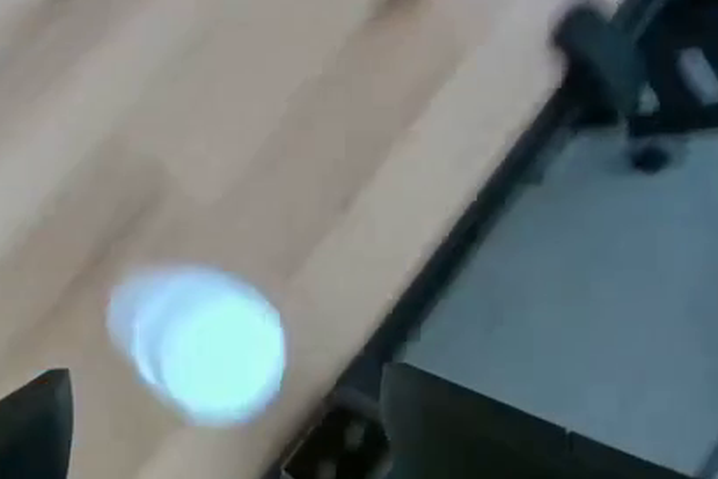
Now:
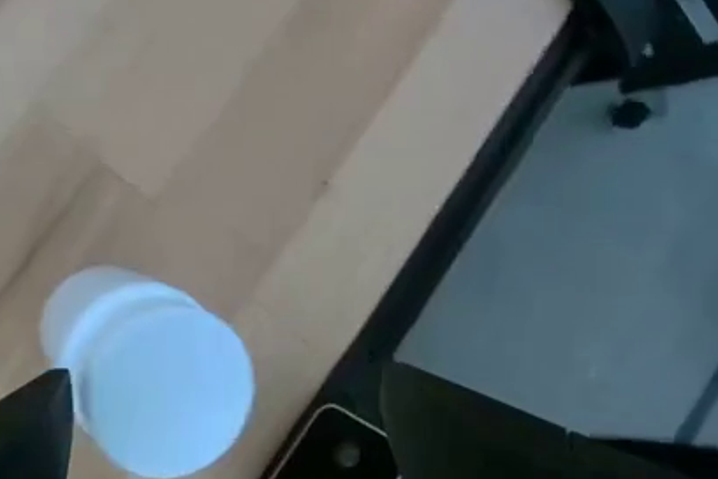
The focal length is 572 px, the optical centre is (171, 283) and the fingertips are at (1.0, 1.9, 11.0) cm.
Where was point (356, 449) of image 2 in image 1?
[362, 429]
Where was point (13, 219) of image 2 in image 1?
[91, 218]
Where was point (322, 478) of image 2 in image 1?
[334, 451]
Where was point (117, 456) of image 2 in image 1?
[184, 400]
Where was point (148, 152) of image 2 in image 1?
[204, 167]
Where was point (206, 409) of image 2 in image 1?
[250, 366]
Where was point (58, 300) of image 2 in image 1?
[124, 287]
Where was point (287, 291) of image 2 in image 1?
[314, 290]
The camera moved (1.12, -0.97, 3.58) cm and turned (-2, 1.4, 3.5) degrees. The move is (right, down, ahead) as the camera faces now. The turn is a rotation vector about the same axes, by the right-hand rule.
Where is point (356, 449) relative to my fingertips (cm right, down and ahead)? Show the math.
Match in image 1: (362, 429)
Lens distortion: small
Corrected for the turn = (362, 429) rotated by (2, -1.4, -3.5) degrees = (353, 396)
Disparity in y = 396 - 449 = -53 px
Pixels from centre = 396 - 283 = 113 px
Depth = (focal length × move down - pixels from centre × move ahead) / disparity = (572 × (-0.97) - 113 × 3.58) / (-53) = (-554.84 - 404.54) / (-53) = -959.38 / (-53) = 18.1 cm
Right of the camera = (x - centre x) × depth / focal length = (356 - 171) × 18.1 / 572 = 5.9 cm
Down from the camera = (y - centre y) × depth / focal length = (449 - 283) × 18.1 / 572 = 5.3 cm
From the fingertips = (right, down, depth) - fingertips = (5.9, 5.3, 18.1) - (1.0, 1.9, 11.0) = (4.9, 3.4, 7.1) cm
Between the fingers? no
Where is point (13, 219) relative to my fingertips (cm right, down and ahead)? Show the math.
Match in image 1: (91, 218)
Lens distortion: small
Corrected for the turn = (91, 218) rotated by (2, -1.4, -3.5) degrees = (72, 203)
Disparity in x = 72 - 13 = 59 px
Pixels from centre = 72 - 171 = -99 px
Depth = (focal length × move right - pixels from centre × move ahead) / disparity = (572 × 1.12 - (-99) × 3.58) / 59 = (640.64 - (-354.42)) / 59 = 995.06 / 59 = 16.9 cm
Right of the camera = (x - centre x) × depth / focal length = (13 - 171) × 16.9 / 572 = -4.7 cm
Down from the camera = (y - centre y) × depth / focal length = (219 - 283) × 16.9 / 572 = -1.9 cm
From the fingertips = (right, down, depth) - fingertips = (-4.7, -1.9, 16.9) - (1.0, 1.9, 11.0) = (-5.7, -3.8, 5.9) cm
Between the fingers? no
